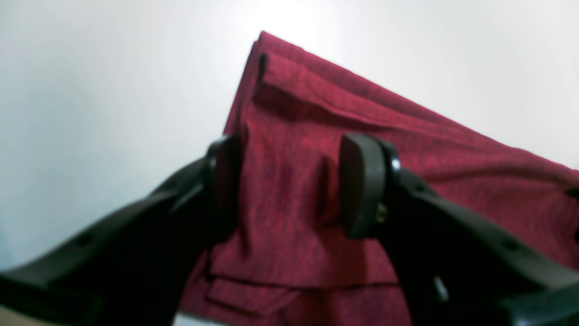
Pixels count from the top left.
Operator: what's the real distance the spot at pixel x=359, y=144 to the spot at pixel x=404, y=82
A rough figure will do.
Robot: ~78 millimetres
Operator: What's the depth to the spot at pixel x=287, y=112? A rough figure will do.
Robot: ~114 millimetres
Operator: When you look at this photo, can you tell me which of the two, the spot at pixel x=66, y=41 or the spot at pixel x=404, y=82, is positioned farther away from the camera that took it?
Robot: the spot at pixel x=404, y=82
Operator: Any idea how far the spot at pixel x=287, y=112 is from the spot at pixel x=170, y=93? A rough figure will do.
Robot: ~53 millimetres
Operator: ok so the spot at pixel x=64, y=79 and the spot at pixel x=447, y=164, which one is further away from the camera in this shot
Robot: the spot at pixel x=447, y=164
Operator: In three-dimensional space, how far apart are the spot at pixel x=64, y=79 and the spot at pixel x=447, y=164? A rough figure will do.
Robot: ~184 millimetres
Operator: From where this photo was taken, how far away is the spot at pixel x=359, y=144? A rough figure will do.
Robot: ~88 millimetres
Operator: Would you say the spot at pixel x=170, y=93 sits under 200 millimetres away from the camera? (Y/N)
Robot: Y
